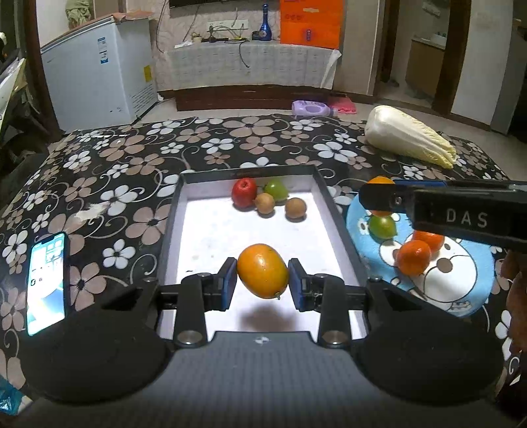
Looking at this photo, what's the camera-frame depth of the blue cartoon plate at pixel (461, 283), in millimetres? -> 211
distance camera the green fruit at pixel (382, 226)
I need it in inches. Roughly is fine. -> 10
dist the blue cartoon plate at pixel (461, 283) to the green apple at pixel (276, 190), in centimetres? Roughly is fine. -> 26
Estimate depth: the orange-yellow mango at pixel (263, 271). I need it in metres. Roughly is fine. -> 0.14
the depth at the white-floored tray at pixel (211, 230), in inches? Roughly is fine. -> 11
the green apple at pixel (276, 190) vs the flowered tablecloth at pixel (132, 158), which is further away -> flowered tablecloth
